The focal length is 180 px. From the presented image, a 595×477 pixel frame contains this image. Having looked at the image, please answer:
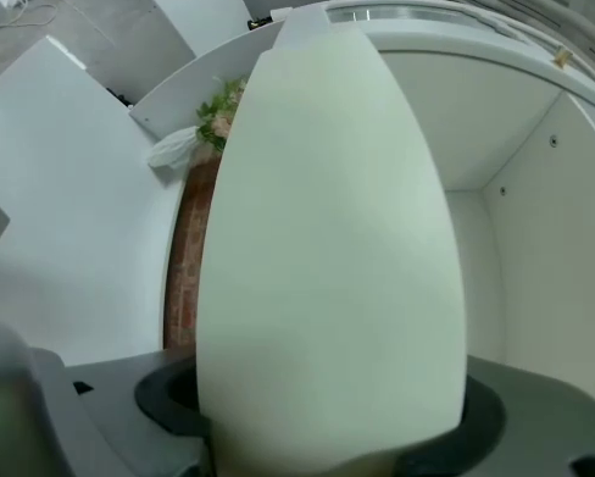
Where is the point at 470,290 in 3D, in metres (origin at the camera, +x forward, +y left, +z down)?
(0.213, -0.270, 0.081)

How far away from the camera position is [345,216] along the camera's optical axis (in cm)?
6.9

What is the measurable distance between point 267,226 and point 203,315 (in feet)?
0.14

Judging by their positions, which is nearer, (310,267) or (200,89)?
(310,267)

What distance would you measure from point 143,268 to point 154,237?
0.10m

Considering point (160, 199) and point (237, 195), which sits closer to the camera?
point (237, 195)

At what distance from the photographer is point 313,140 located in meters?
0.08

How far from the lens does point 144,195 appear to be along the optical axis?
49.0 cm

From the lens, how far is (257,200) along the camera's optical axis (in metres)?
0.08

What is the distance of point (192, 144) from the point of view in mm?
442

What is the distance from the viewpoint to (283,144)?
8.6cm

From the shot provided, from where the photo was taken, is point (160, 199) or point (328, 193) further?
point (160, 199)

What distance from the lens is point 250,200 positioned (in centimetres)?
7.7

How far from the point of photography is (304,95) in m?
0.10

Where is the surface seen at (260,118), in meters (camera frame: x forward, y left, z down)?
(0.092, 0.021, -0.067)

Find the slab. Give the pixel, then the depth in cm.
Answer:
[334,215], 7.0 cm

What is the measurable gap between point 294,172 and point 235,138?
42 millimetres

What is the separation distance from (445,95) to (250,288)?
0.750 feet
